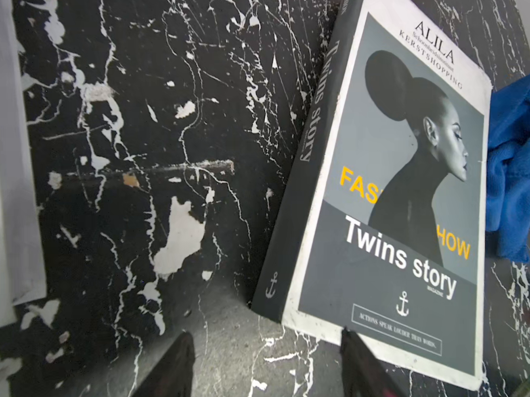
What's the distance to the book at (394, 208) from the camera position? -> Its depth is about 0.179 m.
In which direction and by how much should the end effector translate sideways to align with the book at (394, 208)? -> About 0.082 m to the right.
Forward distance along the gripper's axis, fingertips to the cloth at (528, 137)? -> Approximately 0.233 m.
Side offset from my fingertips to the cloth at (528, 137)? -> Roughly 0.287 m to the right.
How far above or below the gripper's pointing line does the cloth at (528, 137) sit in the in-hand camera? -> Target offset 0.005 m up.
